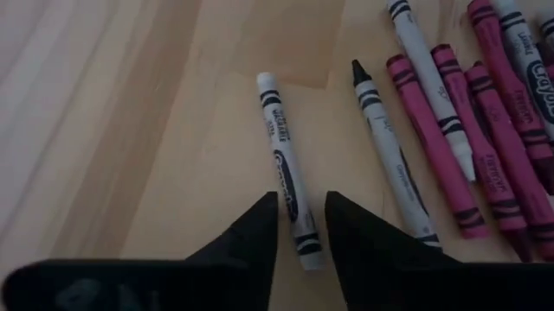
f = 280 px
Q1. Which is nearer to bumping into the top border of the picture: the pinkish-red crayon near column 518, row 104 or the pink crayon near column 472, row 225? Format: JSON
A1. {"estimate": "the pinkish-red crayon"}

Q2. Which way should I slide the picture under the crop box to centre the pinkish-red crayon near column 518, row 104, right or left? Format: JSON
A2. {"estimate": "left"}

Q3. After rotating the frame by 180°, which direction from the pink crayon near column 472, row 225, right or left, would you look to find the silvery-grey crayon near column 305, row 230? Format: JSON
A3. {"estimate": "right"}

Q4. Zoomed in at the top of this image and scrolling down, which of the pink crayon near column 472, row 225 or the pinkish-red crayon near column 518, row 104 comes into view first? Format: JSON
A4. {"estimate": "the pinkish-red crayon"}

Q5. Which way, left or right, should you tell someone standing behind the camera and facing the same way to turn so the pinkish-red crayon near column 518, row 104 is straight ahead? Format: JSON
A5. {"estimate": "right"}

